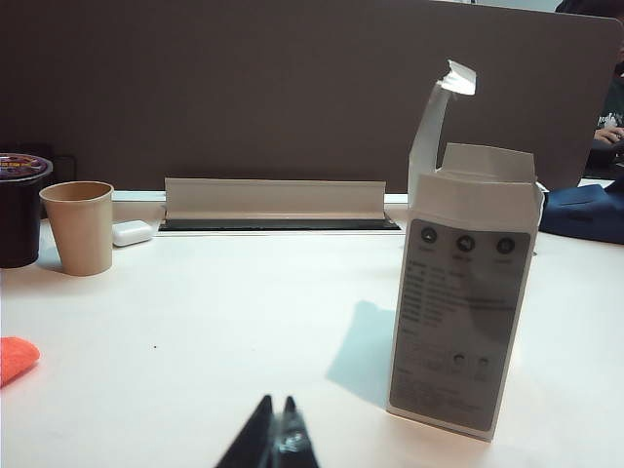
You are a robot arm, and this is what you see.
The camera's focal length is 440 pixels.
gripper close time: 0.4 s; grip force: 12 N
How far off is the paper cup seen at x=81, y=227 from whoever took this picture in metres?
0.484
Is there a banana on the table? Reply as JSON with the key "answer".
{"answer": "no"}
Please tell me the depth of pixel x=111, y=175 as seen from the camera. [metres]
0.725
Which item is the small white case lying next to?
the tan paper cup
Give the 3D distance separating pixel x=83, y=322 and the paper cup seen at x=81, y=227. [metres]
0.113
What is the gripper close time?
The gripper close time is 0.4 s.
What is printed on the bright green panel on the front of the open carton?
The panel is grey, with icons and text.
